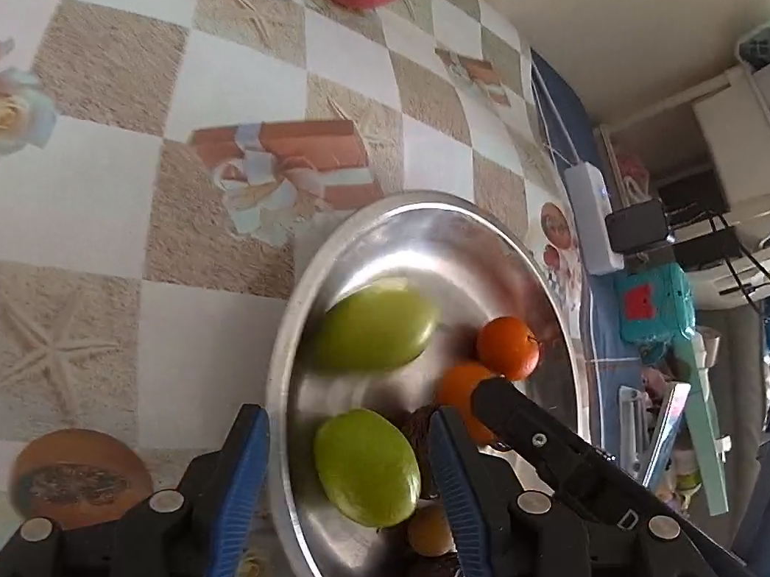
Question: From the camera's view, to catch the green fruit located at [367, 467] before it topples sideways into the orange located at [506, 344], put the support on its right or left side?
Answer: right

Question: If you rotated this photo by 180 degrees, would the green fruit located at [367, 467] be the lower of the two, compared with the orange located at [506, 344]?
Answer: no

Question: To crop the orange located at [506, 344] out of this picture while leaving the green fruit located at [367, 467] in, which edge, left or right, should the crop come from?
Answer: right

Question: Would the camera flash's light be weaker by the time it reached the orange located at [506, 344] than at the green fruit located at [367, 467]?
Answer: yes

